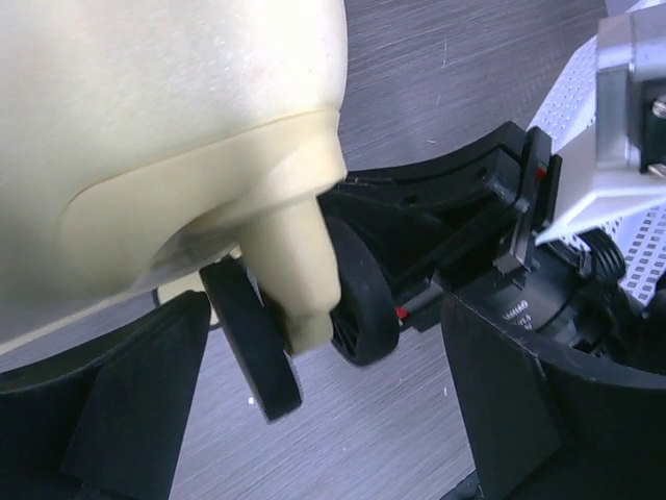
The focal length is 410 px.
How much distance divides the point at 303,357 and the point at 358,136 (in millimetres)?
184

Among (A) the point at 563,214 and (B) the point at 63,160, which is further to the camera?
(A) the point at 563,214

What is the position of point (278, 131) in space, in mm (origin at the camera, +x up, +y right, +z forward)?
(25, -12, 86)

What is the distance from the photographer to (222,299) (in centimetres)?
11.7

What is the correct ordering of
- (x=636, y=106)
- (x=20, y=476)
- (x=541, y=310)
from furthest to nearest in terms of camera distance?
1. (x=541, y=310)
2. (x=636, y=106)
3. (x=20, y=476)

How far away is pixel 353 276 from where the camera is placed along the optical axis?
126 mm

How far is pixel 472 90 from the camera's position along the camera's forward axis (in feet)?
1.241

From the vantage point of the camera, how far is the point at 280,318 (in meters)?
0.116

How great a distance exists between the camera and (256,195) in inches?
3.57

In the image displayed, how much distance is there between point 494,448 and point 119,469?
3.45 inches

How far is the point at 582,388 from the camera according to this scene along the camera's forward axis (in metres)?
0.068

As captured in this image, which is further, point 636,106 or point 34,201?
point 636,106

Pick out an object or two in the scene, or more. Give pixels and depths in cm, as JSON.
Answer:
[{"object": "shell", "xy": [156, 115], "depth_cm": 7.4}, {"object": "black wheel", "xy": [364, 302], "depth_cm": 12.6}]

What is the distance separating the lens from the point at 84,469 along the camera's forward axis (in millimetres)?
73

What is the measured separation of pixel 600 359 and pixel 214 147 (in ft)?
0.302

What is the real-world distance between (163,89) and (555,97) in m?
0.420

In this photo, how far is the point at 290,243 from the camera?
0.101 meters

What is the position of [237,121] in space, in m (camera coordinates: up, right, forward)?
(0.026, -0.019, 0.082)
